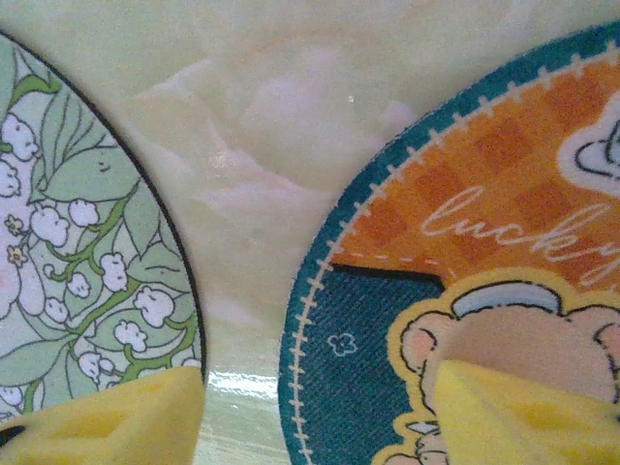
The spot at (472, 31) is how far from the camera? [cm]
It's 7.3 centimeters away.
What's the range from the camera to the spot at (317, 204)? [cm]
9.0 centimeters.
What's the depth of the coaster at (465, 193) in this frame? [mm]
Looks like 80 millimeters.
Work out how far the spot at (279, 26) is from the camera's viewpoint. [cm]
About 8.1 centimeters from the camera.
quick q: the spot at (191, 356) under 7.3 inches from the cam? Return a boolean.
True
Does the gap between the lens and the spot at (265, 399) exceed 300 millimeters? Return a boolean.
False
